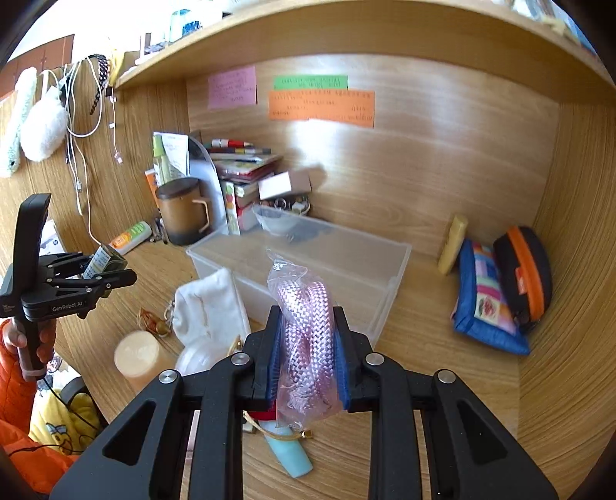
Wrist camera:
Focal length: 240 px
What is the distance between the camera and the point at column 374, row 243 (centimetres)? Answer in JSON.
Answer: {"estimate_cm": 31.8}
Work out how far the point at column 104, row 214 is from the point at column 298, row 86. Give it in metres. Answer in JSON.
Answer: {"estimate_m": 0.480}
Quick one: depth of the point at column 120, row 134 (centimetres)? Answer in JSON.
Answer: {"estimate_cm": 35.0}
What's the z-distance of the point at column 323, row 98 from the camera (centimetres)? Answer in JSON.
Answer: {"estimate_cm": 34.7}
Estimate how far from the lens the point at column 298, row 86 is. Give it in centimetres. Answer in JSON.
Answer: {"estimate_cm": 35.0}
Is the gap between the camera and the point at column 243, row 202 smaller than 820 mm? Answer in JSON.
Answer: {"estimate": true}
